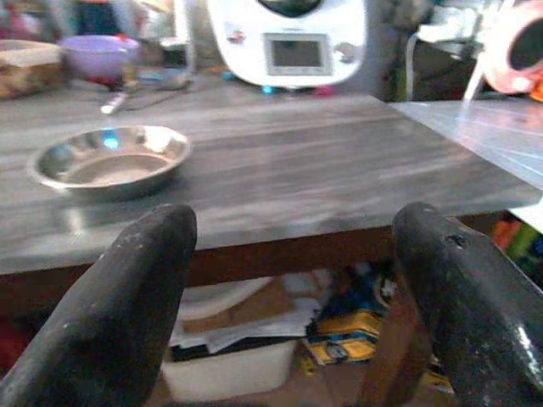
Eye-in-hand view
[request] how far between the spot at pixel (419, 183) and the spot at pixel (181, 59)
I need it in millimetres. Roughly is fine. Say it as you would aloud.
[reply] five hundred seventy-one millimetres
[request] In three-dimensional space, how far apart are the spot at pixel (323, 26) and the spot at pixel (433, 326), in millimetres? Roughly is fine. Say it as you would aloud.
[reply] six hundred fifty-nine millimetres
[request] What's the length of the vector from the spot at pixel (344, 292) to the spot at pixel (47, 75), in millimetres? Roughly is fine. Say it as you would aloud.
[reply] eight hundred seven millimetres
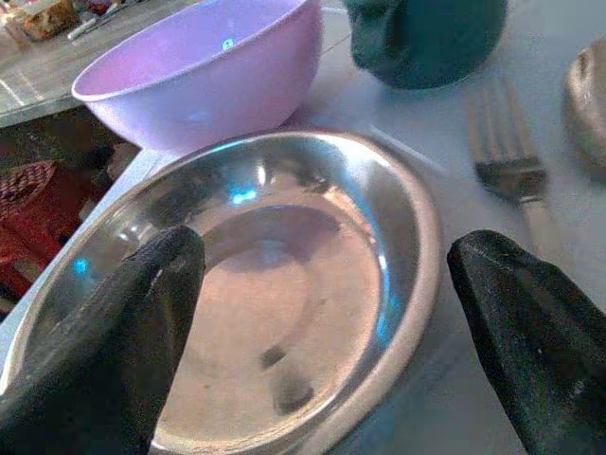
[request] how far between the spot at pixel (374, 329) and the spot at pixel (335, 421)
I need it in millimetres. Roughly is fine. Say it as you would aloud.
[reply] forty-seven millimetres
[request] In three-dimensional space, how far apart are the spot at pixel (250, 51) and the spot at pixel (260, 64), in millimetres? Roughly is fine. Say it as you would aloud.
[reply] eight millimetres
[request] What's the length of the vector from the spot at pixel (342, 428) to the spot at pixel (204, 348), in millimetres? Roughly is fine. Say it as you would aloud.
[reply] seventy-six millimetres
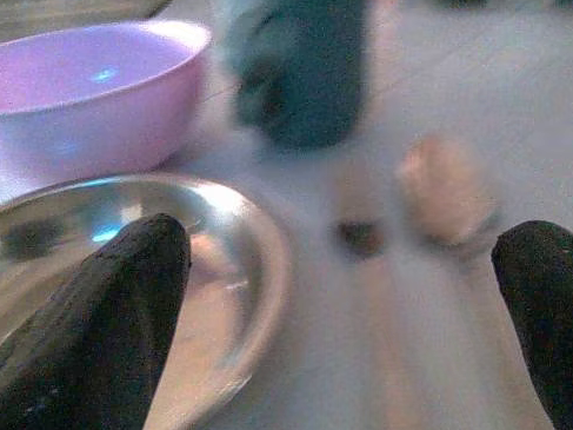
[request] how far between the spot at pixel (106, 229) and the spot at pixel (533, 33)
I need it in millimetres. Roughly is fine. Say it as you would aloud.
[reply] three hundred ninety-two millimetres
[request] In three-dimensional space, how far apart are the spot at pixel (504, 218) and the spot at pixel (458, 31), in millimetres? Roughly is fine. Say it as you would aloud.
[reply] two hundred eighty-nine millimetres
[request] What's the length of the vector from the spot at pixel (399, 185) to the spot at pixel (11, 200), in millimetres? Roughly is fine. Say it as you would aloud.
[reply] one hundred seventy-five millimetres
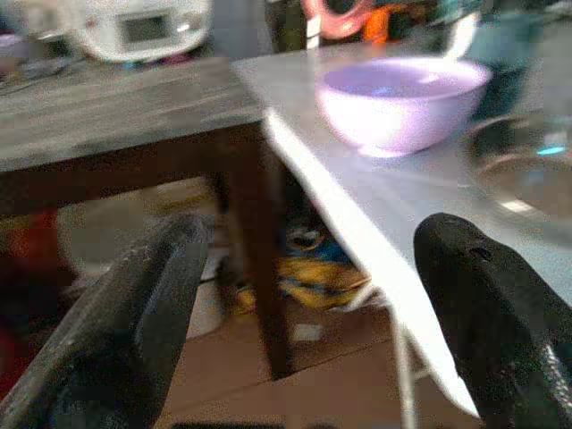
[request] how far between the spot at pixel (241, 130) and the spot at pixel (88, 110)
I need it in millimetres. Roughly is fine. Say it as you would aloud.
[reply] two hundred forty-four millimetres
[request] In three-dimensional space, how far apart are the spot at pixel (134, 36) and the spot at pixel (330, 22), in millimetres? Roughly is fine. Say it as you would aloud.
[reply] four hundred two millimetres
[request] What's the length of the vector from the spot at pixel (377, 83) to the spot at pixel (498, 30), in millimetres? Roughly is fine. Say it as you would aloud.
[reply] one hundred twelve millimetres
